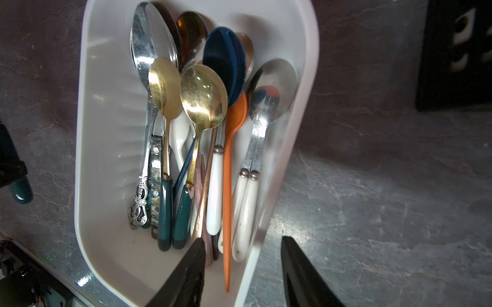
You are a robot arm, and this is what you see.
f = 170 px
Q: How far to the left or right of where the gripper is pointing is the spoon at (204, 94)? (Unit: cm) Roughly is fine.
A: 3 centimetres left
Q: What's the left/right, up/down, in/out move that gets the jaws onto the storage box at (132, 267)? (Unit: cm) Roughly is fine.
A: 11 centimetres left, 9 centimetres down and 4 centimetres forward
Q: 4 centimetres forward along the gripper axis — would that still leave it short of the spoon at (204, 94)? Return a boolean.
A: true
